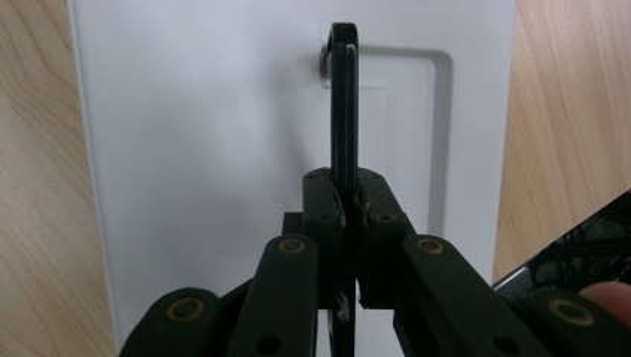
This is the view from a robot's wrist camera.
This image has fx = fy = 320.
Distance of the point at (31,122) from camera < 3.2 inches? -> No
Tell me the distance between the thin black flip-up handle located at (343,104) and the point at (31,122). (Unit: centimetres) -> 12.3 centimetres
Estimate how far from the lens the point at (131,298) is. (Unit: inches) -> 5.7 inches
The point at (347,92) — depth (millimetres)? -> 88 millimetres
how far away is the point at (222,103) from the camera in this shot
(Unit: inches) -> 5.6 inches
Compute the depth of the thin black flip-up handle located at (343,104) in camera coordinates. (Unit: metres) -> 0.089 metres
